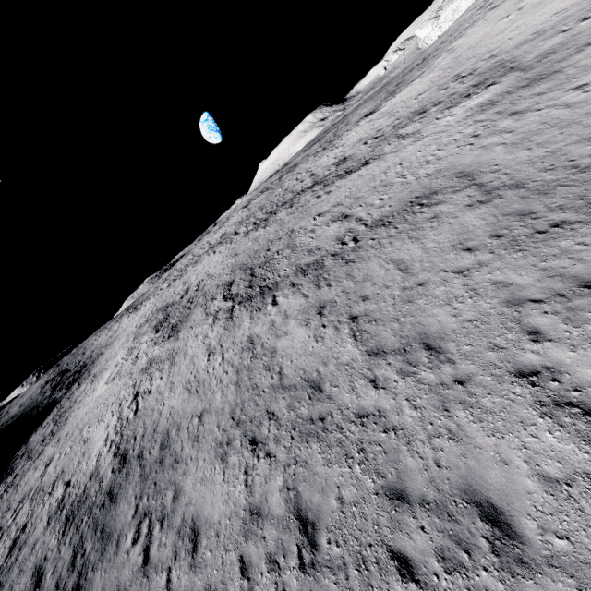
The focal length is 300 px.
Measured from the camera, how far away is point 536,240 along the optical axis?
8984 mm

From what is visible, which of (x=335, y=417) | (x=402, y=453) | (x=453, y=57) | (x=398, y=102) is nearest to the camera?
(x=402, y=453)

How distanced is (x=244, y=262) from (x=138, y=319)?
33.6 m

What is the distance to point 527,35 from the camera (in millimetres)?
19438

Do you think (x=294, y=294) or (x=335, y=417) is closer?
(x=335, y=417)

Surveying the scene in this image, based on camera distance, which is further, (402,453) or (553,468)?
(402,453)

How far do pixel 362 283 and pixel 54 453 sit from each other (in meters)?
28.2

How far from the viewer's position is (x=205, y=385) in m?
15.2

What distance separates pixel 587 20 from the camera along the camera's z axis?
15602 millimetres

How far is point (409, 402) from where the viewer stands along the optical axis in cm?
793

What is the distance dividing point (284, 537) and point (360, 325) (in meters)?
6.79

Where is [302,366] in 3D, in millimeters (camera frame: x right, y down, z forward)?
(272, 2777, 11617)

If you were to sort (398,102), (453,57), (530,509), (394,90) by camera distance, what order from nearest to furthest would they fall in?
(530,509) < (453,57) < (398,102) < (394,90)

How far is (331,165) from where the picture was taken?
32.4 metres

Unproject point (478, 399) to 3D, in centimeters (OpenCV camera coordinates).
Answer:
(432, 245, 696)

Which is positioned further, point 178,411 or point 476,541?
point 178,411

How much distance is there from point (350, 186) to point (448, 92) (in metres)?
10.3

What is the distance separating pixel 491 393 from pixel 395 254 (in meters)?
7.33

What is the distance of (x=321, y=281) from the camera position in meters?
15.4

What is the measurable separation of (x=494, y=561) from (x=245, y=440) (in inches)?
301

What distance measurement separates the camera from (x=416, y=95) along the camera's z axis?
2855cm

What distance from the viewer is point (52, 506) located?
53.5 feet

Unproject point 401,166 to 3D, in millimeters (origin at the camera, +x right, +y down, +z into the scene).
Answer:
(6838, -8330, 19109)
